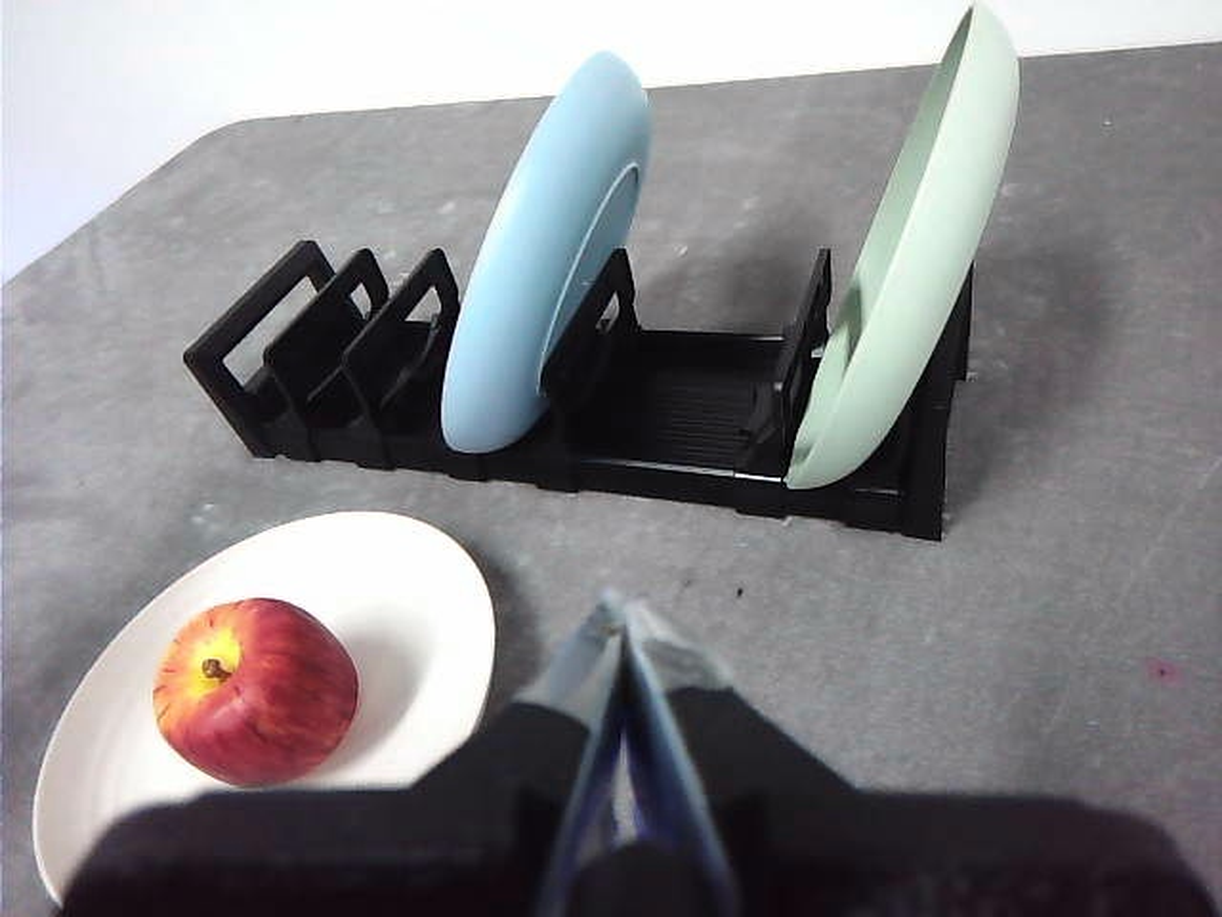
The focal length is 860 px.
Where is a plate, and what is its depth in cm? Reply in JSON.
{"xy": [566, 209], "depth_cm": 33.0}
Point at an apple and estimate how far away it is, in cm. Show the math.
Pixel: (256, 682)
Endpoints: (187, 624), (322, 759)
Size in the image = √((322 - 187)² + (759 - 624)²) = 191 px
Physical size ≈ 7.6 cm
Distance from the camera = focal length · physical size / size in the image = 860 · 7.6 / 191 = 34.2 cm
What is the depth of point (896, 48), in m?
0.699
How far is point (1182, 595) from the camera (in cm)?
33.0
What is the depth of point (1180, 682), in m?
0.308
